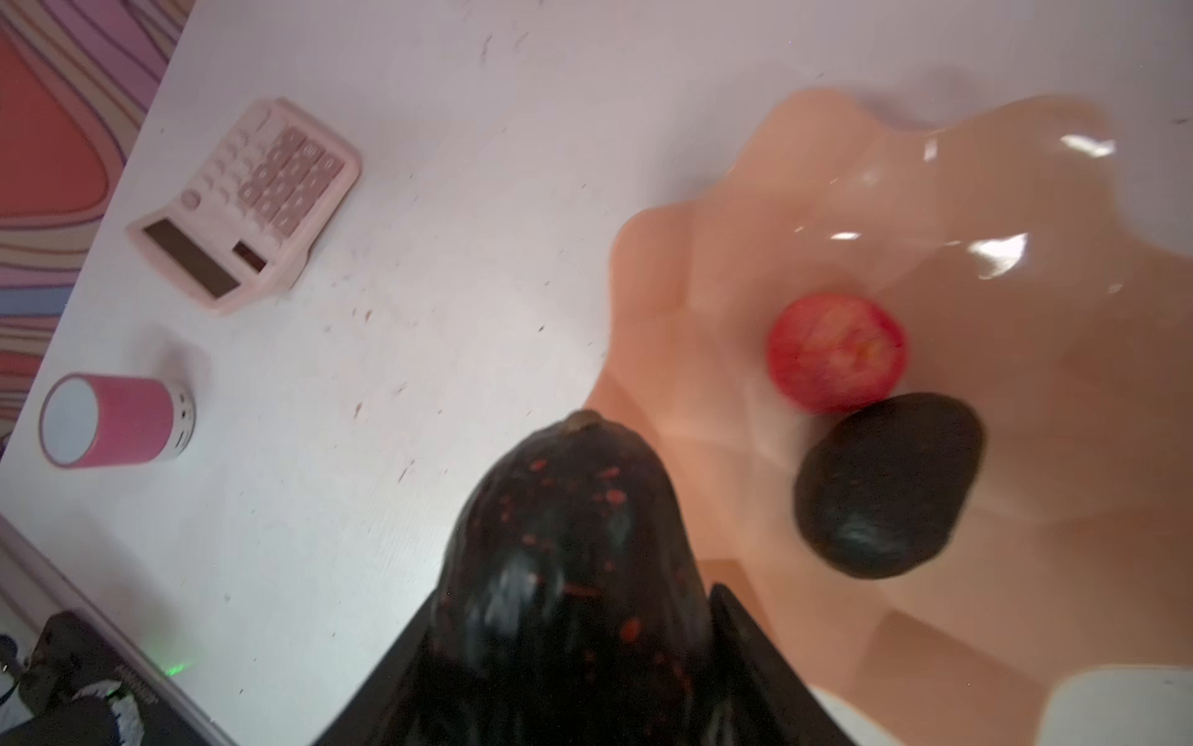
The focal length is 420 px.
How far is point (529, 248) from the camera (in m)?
0.283
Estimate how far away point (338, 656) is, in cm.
28.3
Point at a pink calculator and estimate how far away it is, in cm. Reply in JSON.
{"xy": [225, 242], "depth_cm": 31.0}
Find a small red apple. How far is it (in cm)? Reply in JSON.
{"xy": [834, 343], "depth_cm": 18.9}
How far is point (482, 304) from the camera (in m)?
0.286
